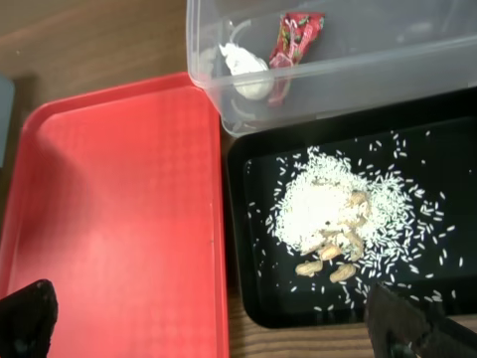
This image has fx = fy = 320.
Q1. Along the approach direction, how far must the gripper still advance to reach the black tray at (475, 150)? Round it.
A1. 22 cm

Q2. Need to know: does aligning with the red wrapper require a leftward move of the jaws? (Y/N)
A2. N

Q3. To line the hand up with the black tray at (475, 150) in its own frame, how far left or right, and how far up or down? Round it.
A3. 25 cm to the right and 3 cm down

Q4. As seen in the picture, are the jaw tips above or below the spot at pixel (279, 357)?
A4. above

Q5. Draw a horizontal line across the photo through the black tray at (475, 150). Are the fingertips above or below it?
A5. below

